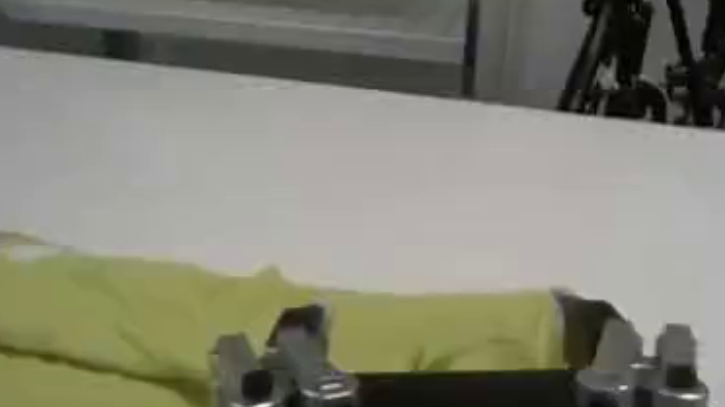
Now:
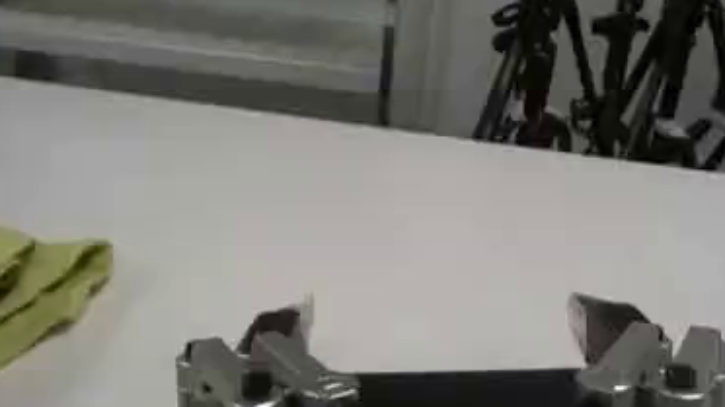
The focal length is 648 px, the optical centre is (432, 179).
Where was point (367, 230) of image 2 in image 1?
[471, 218]
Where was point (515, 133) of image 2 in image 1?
[604, 103]
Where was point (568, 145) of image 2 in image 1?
[662, 114]
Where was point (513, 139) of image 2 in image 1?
[602, 109]
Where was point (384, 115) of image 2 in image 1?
[469, 87]
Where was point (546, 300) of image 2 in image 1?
[681, 300]
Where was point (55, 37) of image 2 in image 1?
[140, 16]
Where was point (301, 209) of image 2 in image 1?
[398, 194]
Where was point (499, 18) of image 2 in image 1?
out of view
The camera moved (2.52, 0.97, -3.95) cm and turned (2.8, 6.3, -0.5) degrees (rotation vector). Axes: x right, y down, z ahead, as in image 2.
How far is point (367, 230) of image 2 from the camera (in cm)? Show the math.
In image 1: (471, 218)
Lens distortion: small
Corrected for the turn = (471, 218) rotated by (-2.8, -6.3, 0.5) degrees = (399, 250)
Disparity in x = 399 − 367 = 32 px
Pixels from centre = 399 − 432 = -33 px
Depth = (focal length × move right − pixels from centre × move ahead) / disparity = (648 × 2.52 − (-33) × (-3.95)) / 32 = (1632.96 − 130.35) / 32 = 1502.61 / 32 = 47.0 cm
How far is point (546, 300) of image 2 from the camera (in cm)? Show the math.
In image 1: (681, 300)
Lens distortion: small
Corrected for the turn = (681, 300) rotated by (-2.8, -6.3, 0.5) degrees = (603, 330)
Disparity in x = 603 − 546 = 57 px
Pixels from centre = 603 − 432 = 171 px
Depth = (focal length × move right − pixels from centre × move ahead) / disparity = (648 × 2.52 − 171 × (-3.95)) / 57 = (1632.96 − (-675.45)) / 57 = 2308.41 / 57 = 40.5 cm
